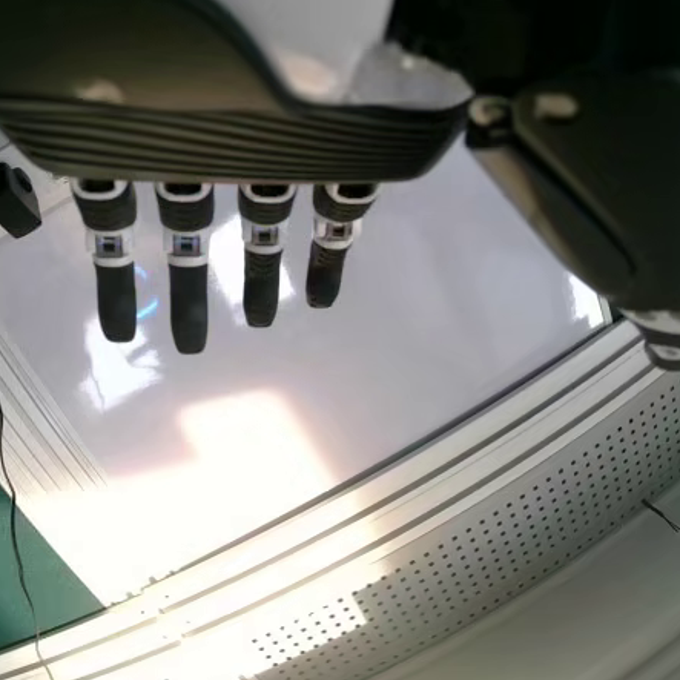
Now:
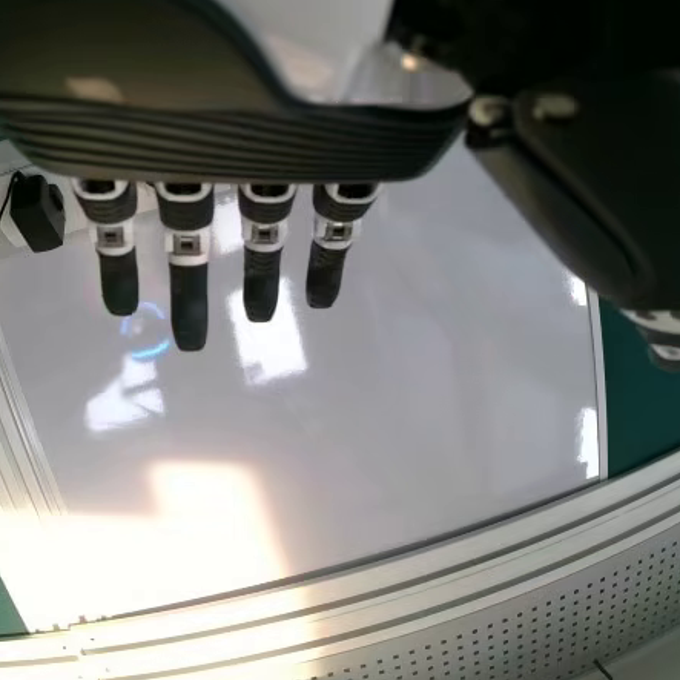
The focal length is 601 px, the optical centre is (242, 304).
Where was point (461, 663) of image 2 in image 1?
[517, 530]
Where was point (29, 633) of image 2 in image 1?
[106, 607]
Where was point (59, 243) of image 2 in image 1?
[37, 222]
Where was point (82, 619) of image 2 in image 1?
[152, 580]
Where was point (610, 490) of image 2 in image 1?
[619, 332]
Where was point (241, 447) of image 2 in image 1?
[261, 373]
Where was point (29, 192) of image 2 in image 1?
out of view
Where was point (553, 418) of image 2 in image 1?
[549, 274]
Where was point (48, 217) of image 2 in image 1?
[21, 200]
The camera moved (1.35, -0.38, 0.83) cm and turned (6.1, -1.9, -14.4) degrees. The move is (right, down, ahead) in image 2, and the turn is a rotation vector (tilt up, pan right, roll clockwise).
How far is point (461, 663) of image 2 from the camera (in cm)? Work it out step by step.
Same point in image 1: (517, 530)
Lens distortion: too large to triangulate
Estimated depth ≈ 63.9 cm
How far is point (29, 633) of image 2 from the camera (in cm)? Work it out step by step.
Same point in image 1: (106, 607)
Lens distortion: too large to triangulate
Estimated depth ≈ 62.5 cm
